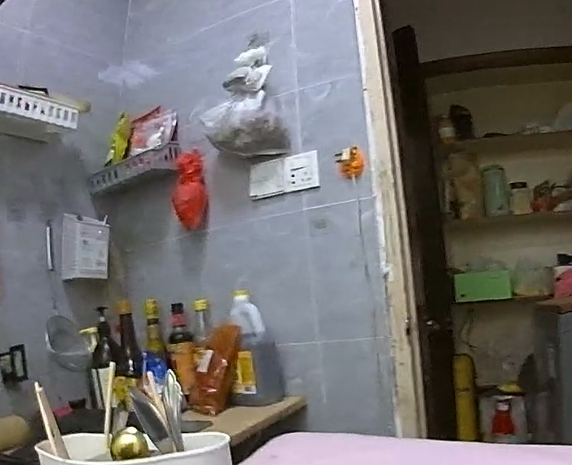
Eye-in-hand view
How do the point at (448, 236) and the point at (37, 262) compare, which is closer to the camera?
The point at (37, 262).

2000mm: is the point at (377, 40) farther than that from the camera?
Nope.

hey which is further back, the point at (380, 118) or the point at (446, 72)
The point at (446, 72).

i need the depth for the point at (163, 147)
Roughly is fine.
About 1180mm.

